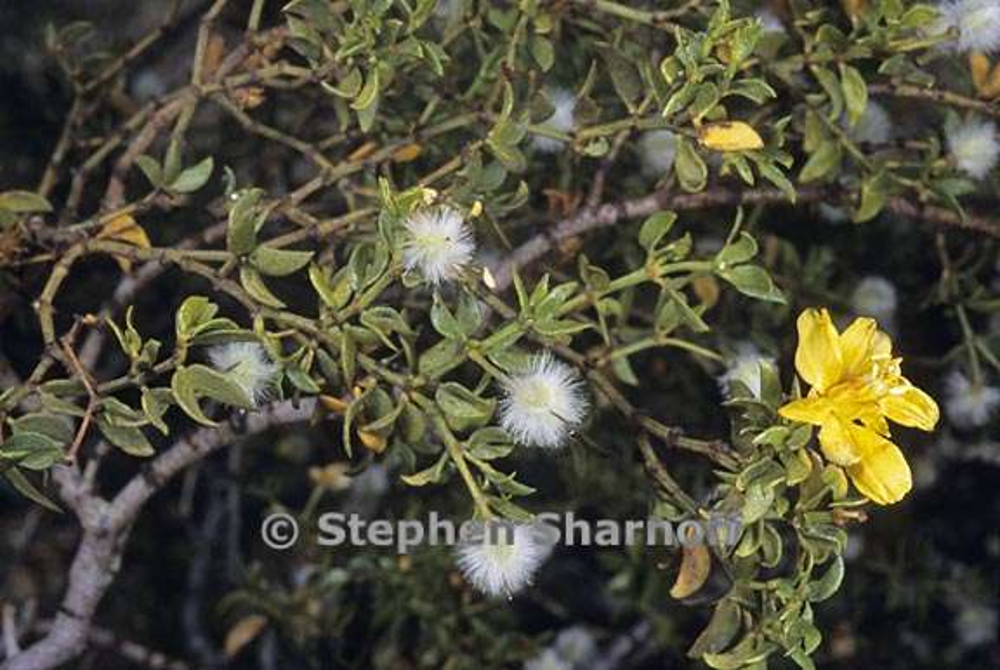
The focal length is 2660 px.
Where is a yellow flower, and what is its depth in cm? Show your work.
Pixel: (858, 401)
Endpoints: (820, 311), (898, 500)
Size in pixels = sqrt((898 - 820)^2 + (500 - 311)^2) = 204 px
True size ≈ 2.4 cm
Distance = focal length * true size / size in pixels = 2660 * 2.4 / 204 = 31.3 cm
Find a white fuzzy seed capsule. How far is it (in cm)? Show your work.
Pixel: (502, 556)
Endpoints: (459, 566), (551, 544)
Size in pixels = sqrt((551 - 459)^2 + (566 - 544)^2) = 95 px
True size ≈ 1.2 cm
Distance = focal length * true size / size in pixels = 2660 * 1.2 / 95 = 33.6 cm
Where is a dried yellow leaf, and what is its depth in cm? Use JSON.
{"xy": [730, 136], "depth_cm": 32.9}
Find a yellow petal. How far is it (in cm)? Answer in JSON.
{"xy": [818, 349], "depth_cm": 31.9}
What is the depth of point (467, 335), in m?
0.317
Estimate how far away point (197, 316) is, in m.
0.313
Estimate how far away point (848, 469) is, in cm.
31.8
